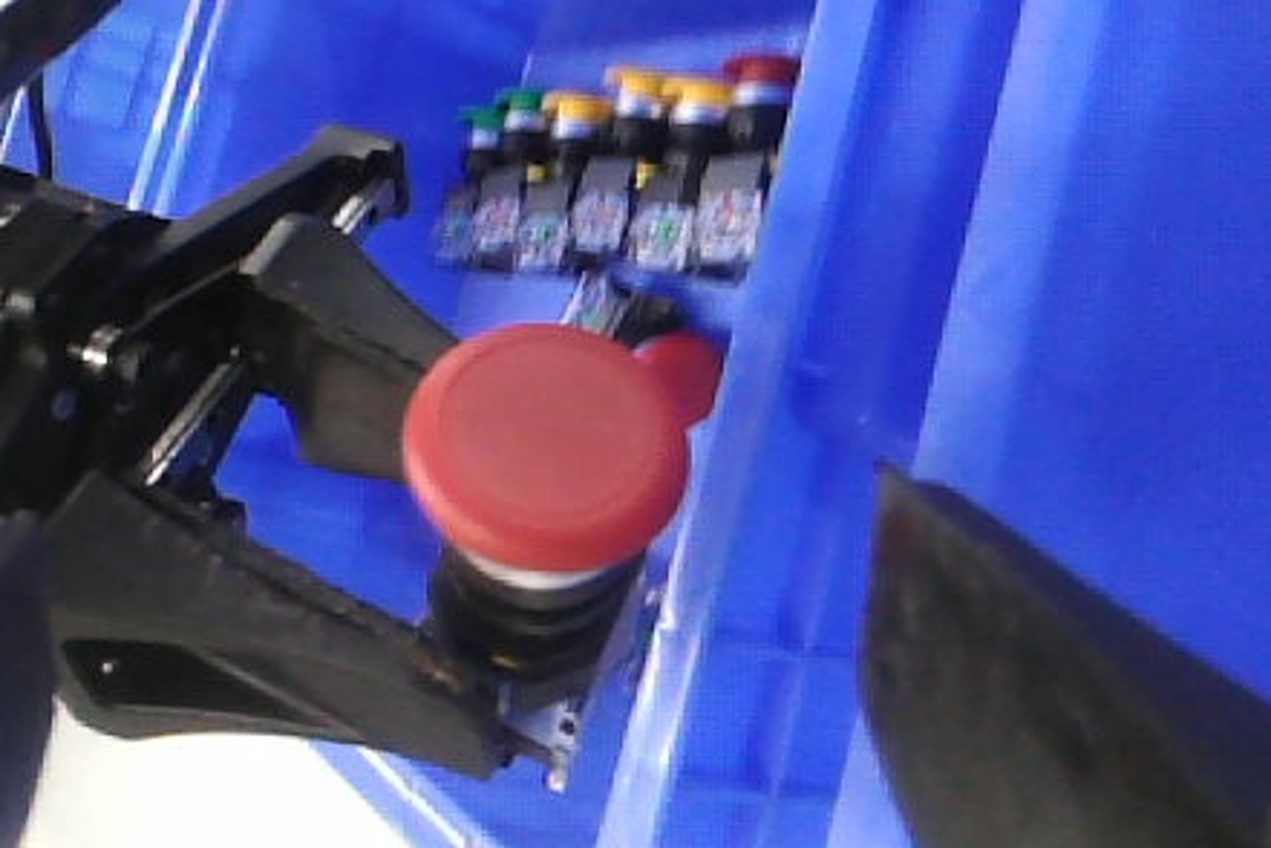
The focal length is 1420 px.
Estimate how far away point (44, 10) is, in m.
0.233
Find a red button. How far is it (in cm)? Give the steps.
Pixel: (546, 457)
Endpoints: (404, 447), (684, 447)
Size in pixels = 684 − 404 = 280 px
Real size ≈ 3.7 cm
Distance from the camera = focal length × real size ÷ size in pixels = 1420 × 3.7 ÷ 280 = 18.8 cm
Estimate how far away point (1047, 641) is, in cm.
8.7
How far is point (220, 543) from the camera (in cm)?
21.3
